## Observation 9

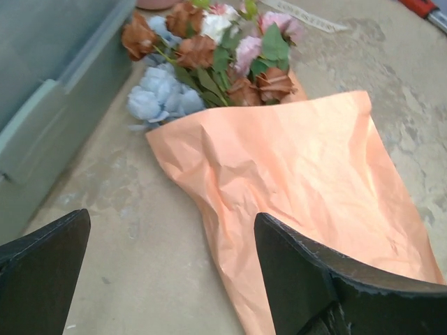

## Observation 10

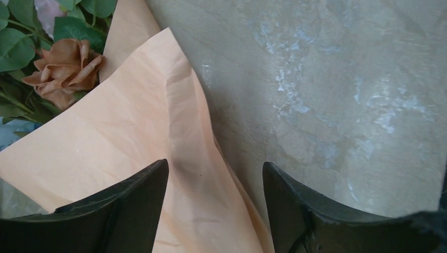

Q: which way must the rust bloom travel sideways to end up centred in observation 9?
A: right
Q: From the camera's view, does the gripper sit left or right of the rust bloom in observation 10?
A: right
